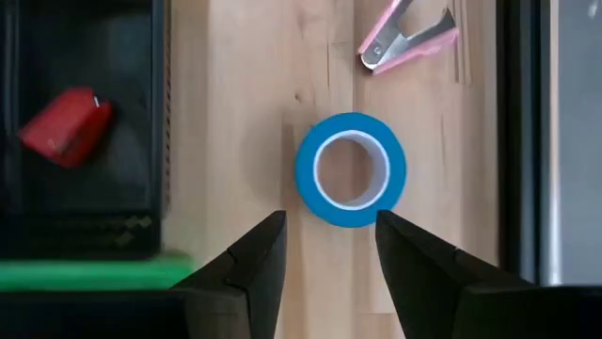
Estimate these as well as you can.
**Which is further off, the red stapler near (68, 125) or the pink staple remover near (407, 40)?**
The pink staple remover.

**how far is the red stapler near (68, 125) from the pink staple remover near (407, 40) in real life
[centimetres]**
18.6cm.

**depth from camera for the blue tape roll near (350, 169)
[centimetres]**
18.6cm.

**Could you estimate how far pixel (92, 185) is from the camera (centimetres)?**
16.8cm.

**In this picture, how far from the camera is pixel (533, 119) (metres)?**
0.178m.

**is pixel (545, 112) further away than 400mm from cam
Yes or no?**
No.

